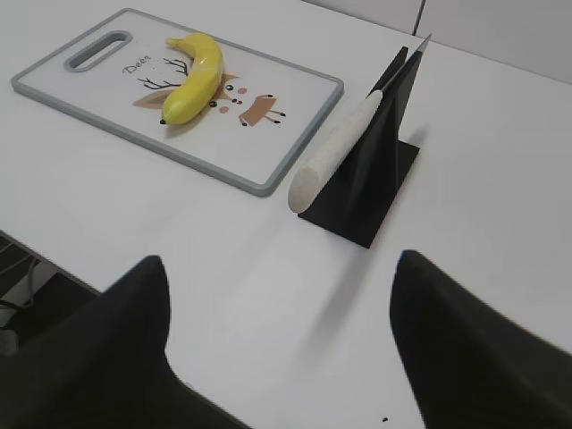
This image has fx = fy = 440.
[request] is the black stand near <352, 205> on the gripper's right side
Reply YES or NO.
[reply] YES
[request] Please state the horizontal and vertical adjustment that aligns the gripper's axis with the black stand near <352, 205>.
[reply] 71 millimetres to the right; 106 millimetres down
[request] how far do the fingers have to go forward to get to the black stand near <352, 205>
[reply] 276 millimetres
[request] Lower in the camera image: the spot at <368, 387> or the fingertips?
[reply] the spot at <368, 387>
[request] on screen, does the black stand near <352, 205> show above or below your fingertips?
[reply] above
